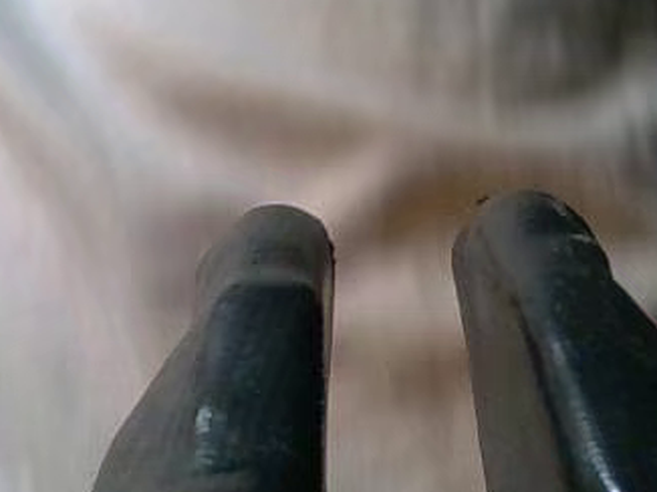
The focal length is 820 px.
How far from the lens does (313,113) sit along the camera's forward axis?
0.177m

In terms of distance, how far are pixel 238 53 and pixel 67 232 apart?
0.184 ft

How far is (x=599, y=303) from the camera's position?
0.068 m

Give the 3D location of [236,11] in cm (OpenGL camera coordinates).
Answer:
(-2.1, 5.4, -19.2)

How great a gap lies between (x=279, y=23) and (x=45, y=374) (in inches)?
3.67

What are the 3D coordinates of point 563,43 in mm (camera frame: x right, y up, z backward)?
(56, 48, -190)

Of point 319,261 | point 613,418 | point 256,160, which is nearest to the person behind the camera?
point 613,418

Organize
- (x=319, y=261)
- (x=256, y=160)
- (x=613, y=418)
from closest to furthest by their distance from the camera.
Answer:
1. (x=613, y=418)
2. (x=319, y=261)
3. (x=256, y=160)

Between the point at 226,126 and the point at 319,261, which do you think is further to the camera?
the point at 226,126

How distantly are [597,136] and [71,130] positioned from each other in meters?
0.123

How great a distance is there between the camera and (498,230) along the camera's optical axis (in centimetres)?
8.9

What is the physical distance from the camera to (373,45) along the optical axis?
0.599 feet

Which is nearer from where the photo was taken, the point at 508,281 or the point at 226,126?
the point at 508,281

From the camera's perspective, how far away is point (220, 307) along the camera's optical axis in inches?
2.84

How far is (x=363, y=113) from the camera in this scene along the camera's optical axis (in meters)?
0.176

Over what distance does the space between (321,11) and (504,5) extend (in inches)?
1.70

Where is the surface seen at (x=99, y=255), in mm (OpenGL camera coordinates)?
(-50, -2, -184)

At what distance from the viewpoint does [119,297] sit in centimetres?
18.1

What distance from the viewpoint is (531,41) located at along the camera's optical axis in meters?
0.188

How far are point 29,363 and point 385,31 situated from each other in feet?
0.350

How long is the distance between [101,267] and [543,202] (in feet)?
0.388

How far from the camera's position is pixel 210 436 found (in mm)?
59

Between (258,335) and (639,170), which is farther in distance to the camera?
(639,170)
